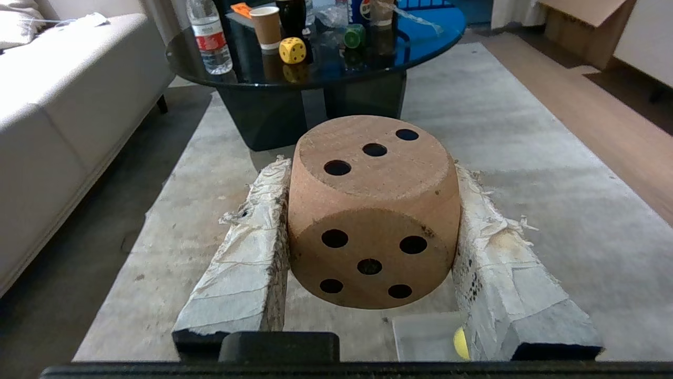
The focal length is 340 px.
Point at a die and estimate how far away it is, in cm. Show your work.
Position in the image: (293, 46)
Endpoints: (290, 37), (295, 63)
Apparent span = sqrt((295 - 290)^2 + (63 - 37)^2) = 26 px
True span ≈ 6.1 cm
Distance = focal length * true span / apparent span = 340 * 6.1 / 26 = 79.8 cm
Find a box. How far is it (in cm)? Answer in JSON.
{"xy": [585, 21], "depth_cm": 156.8}
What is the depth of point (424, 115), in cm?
144.8
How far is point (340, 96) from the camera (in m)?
1.147
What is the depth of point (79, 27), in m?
1.320
